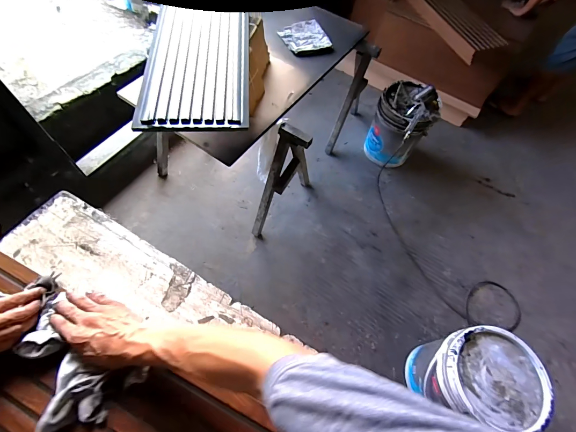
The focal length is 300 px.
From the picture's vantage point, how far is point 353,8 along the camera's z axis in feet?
6.451

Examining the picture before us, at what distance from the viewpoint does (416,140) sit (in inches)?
61.50

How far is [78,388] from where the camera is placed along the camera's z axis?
41.9 cm

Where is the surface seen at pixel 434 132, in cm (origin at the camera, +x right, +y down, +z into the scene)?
(89.4, -51.3, 184.2)

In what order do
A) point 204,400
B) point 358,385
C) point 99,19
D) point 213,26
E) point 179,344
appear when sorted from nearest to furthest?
point 358,385 < point 179,344 < point 204,400 < point 213,26 < point 99,19

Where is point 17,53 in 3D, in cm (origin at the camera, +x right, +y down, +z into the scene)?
(-156.5, -93.8, 172.0)

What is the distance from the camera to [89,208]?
0.605 m

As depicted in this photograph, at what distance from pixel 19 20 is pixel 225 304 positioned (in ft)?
7.912

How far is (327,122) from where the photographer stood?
1863 millimetres

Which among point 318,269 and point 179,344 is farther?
point 318,269

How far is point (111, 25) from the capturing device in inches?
79.55

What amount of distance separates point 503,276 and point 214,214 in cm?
150.4

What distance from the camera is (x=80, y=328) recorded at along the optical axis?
17.27 inches

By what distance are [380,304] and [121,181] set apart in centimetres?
140.1

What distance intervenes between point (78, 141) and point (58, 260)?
155.1 centimetres

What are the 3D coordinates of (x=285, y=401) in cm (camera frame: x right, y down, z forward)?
(-0.2, 15.5, 25.1)

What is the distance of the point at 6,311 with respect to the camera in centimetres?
44.0

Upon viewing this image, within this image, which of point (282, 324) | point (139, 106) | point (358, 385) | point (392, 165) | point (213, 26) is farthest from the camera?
point (392, 165)

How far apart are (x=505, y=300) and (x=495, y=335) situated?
22.66 inches

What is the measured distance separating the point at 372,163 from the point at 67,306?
1.646 metres

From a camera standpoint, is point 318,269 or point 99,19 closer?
point 318,269

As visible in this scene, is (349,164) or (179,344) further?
(349,164)

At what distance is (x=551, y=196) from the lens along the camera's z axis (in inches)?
70.21
